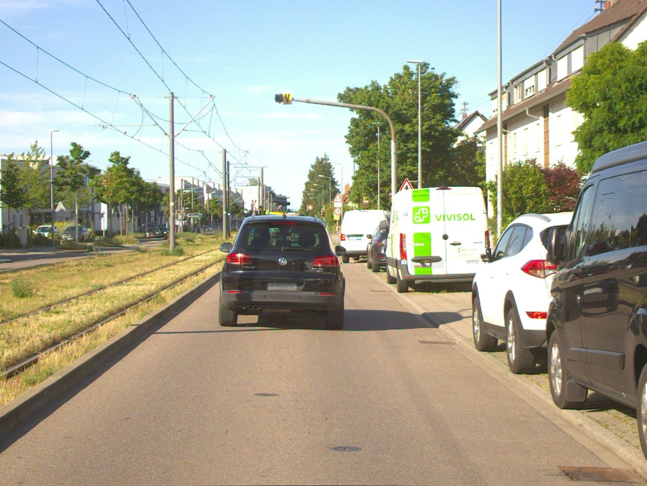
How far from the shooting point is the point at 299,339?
18433 mm

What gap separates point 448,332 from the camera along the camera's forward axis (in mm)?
20657

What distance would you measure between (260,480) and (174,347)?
8.60 meters

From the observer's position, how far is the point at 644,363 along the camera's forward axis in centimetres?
914

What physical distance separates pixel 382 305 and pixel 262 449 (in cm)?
1680

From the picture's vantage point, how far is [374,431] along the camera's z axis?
10.4m

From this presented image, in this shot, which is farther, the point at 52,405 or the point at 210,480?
the point at 52,405

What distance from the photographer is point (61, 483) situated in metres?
8.05

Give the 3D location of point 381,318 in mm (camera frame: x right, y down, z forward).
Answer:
(941, 1216, 22579)

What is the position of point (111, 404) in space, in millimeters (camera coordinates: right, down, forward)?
(-1775, 1339, 11577)

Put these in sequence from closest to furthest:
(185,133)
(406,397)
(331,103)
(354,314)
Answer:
(406,397) < (354,314) < (331,103) < (185,133)

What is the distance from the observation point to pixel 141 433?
10.1m

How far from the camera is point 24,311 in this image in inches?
924

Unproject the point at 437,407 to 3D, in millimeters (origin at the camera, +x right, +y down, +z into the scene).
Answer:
(983, 1402, 11946)

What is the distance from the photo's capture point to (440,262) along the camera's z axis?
97.2ft

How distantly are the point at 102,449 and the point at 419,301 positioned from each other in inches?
731

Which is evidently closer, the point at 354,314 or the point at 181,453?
the point at 181,453

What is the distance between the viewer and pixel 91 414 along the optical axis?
11.0 meters

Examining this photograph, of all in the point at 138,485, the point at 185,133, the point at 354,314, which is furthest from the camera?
the point at 185,133

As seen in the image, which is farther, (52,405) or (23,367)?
(23,367)

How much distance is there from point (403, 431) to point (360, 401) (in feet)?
5.41

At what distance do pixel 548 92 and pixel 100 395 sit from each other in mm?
58092

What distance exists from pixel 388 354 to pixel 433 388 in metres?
3.29
